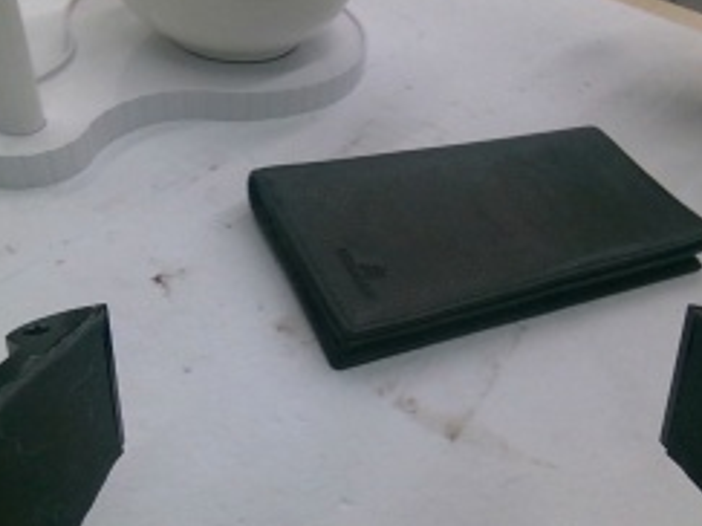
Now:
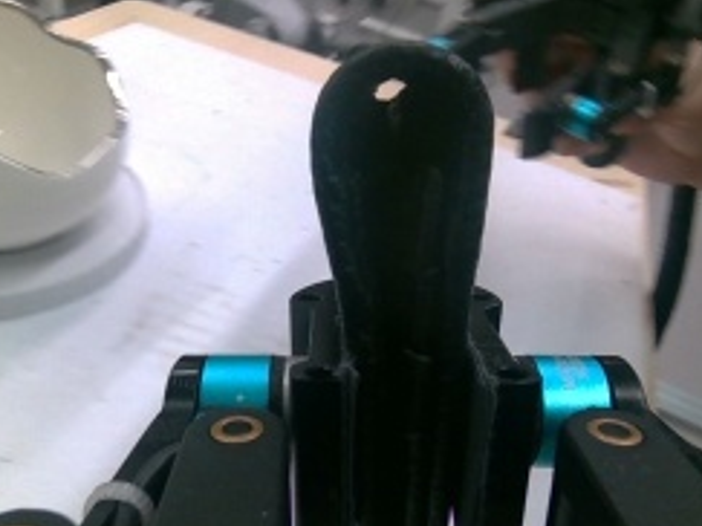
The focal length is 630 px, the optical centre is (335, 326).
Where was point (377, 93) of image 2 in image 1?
moved
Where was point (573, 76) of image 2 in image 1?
out of view
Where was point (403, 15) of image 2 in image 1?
out of view
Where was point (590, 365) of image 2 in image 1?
moved
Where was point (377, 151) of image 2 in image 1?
moved
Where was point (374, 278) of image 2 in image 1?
moved
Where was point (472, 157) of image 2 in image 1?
moved
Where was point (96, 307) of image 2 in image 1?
[314, 123]
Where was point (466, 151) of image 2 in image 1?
moved
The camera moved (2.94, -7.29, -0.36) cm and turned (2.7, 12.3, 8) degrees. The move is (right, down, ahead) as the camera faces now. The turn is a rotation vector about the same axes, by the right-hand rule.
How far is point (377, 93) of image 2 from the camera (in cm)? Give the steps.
In image 1: it moved, so can't triangulate
Depth by eye ≈ 7.8 cm
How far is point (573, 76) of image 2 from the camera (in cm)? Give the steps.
In image 1: out of view, so can't triangulate
Depth by eye ≈ 29.6 cm
